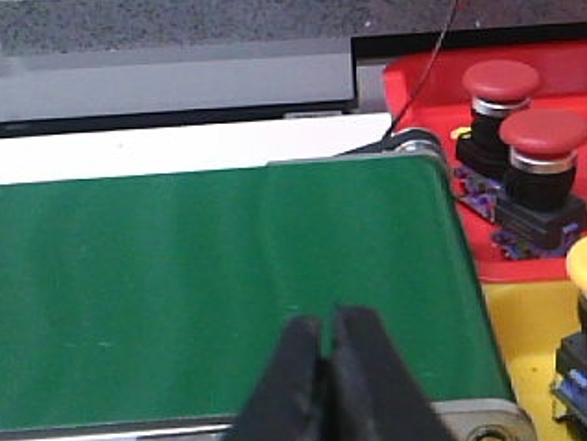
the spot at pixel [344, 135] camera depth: 56.7 cm
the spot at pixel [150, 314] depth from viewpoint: 31.2 cm
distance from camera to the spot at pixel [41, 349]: 30.2 cm
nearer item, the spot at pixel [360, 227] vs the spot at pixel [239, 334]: The spot at pixel [239, 334]
